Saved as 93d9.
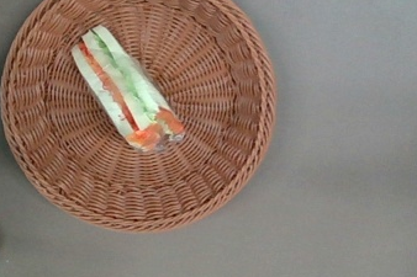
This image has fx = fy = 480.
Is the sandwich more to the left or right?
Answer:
left
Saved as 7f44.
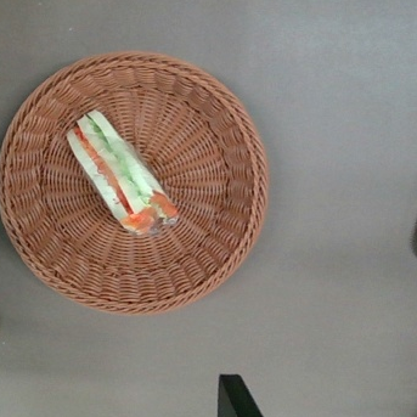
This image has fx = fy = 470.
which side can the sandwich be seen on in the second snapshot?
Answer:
left
